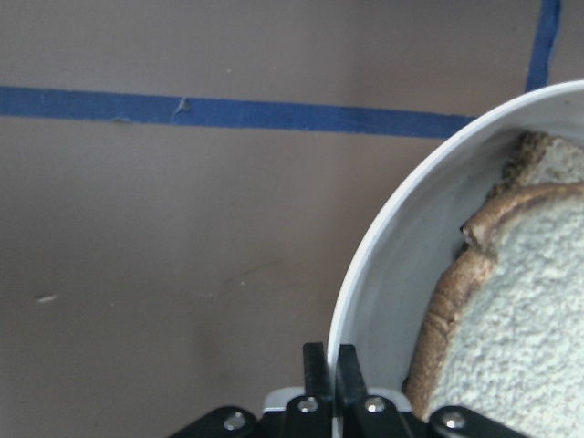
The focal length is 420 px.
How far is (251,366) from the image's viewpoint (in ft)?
0.605

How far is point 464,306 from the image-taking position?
0.165 meters

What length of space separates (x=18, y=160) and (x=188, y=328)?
0.089 metres

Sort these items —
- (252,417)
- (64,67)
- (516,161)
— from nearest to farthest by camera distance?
(252,417) < (64,67) < (516,161)

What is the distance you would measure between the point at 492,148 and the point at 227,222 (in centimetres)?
11.1

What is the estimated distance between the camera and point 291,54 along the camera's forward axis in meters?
0.154

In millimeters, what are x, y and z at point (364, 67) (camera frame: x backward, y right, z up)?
(-159, 26, 57)

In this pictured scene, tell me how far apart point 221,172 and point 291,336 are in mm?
77

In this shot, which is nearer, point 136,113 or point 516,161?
point 136,113

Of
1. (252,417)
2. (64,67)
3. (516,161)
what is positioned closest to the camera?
(252,417)

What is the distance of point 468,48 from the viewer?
6.41 inches

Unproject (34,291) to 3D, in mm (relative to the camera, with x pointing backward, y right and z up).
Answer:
(-162, -100, -27)

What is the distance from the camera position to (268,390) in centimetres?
18.9

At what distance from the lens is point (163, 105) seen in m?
0.152

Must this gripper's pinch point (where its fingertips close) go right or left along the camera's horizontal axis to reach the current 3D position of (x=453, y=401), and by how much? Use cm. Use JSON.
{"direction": "right", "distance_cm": 5.2}

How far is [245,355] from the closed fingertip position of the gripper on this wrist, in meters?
0.041

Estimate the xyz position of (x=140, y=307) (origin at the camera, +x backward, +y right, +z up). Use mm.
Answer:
(-170, -62, -35)

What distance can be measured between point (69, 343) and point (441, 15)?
0.193 metres

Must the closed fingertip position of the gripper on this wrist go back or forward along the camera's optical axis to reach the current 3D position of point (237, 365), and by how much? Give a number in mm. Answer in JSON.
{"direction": "forward", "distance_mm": 23}

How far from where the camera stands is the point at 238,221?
0.548 ft

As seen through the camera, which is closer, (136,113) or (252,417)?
(252,417)

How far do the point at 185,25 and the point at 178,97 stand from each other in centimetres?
2.4

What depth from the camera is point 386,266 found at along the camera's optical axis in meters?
0.175

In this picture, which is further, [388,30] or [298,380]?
[298,380]

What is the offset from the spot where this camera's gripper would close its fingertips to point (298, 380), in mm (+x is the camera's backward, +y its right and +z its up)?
(-29, -10, -14)

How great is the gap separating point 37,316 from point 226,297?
7.3 centimetres

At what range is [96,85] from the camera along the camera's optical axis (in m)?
0.147
